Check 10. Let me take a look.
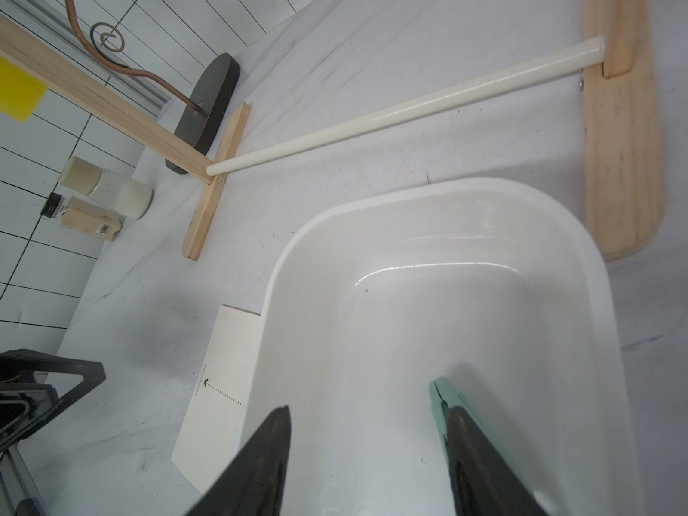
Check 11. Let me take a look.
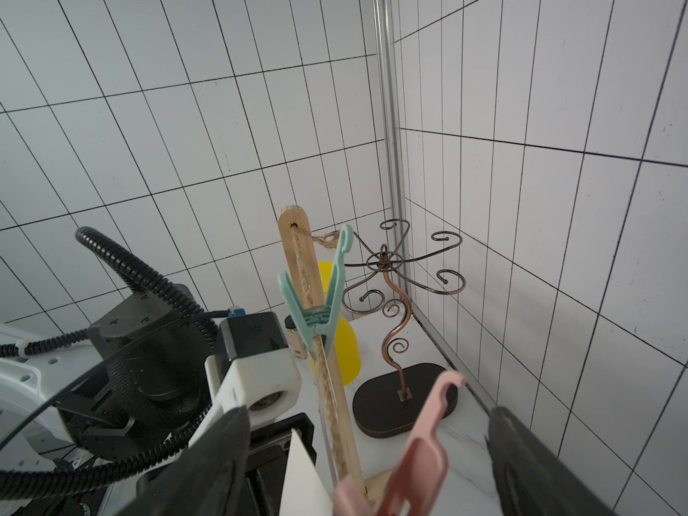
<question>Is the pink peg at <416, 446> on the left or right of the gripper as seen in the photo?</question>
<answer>right</answer>
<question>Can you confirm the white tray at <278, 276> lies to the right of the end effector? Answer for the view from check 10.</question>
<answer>No</answer>
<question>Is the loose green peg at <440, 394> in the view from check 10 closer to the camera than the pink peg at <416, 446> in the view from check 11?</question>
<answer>No</answer>
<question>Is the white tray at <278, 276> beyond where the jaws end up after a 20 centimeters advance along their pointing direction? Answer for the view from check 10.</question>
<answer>No</answer>
